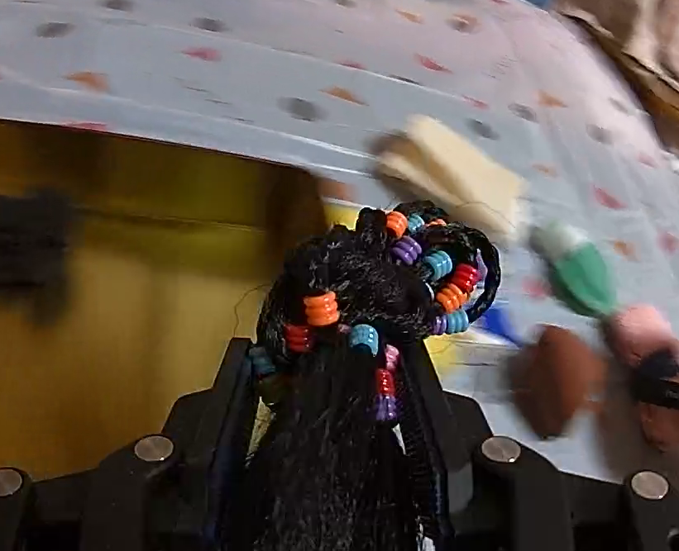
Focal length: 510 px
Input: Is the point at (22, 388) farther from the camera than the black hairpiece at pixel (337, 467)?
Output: Yep
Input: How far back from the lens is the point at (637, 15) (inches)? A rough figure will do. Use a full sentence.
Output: The depth at the point at (637, 15) is 37 in.
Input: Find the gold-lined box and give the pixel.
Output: (139, 301)
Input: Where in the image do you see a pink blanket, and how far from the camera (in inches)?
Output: This photo doesn't show any pink blanket.
